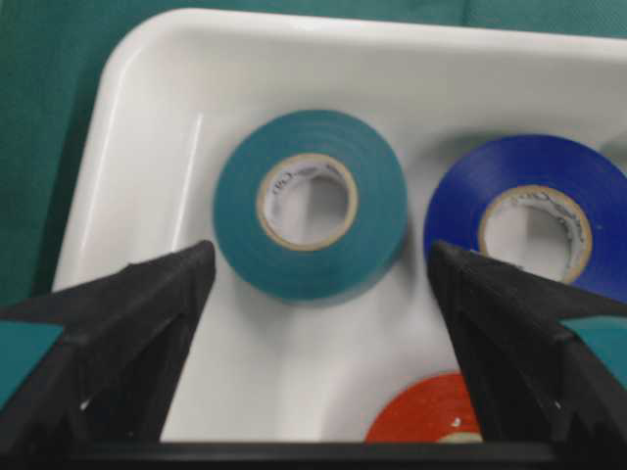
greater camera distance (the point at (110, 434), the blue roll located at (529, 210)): the blue roll located at (529, 210)
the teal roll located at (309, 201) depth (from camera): 239 millimeters
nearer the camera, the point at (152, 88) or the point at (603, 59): the point at (603, 59)
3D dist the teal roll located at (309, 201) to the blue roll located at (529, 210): 80 millimeters
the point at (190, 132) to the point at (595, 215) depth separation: 45 millimeters
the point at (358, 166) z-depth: 223 millimeters
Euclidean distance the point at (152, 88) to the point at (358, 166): 80 millimeters
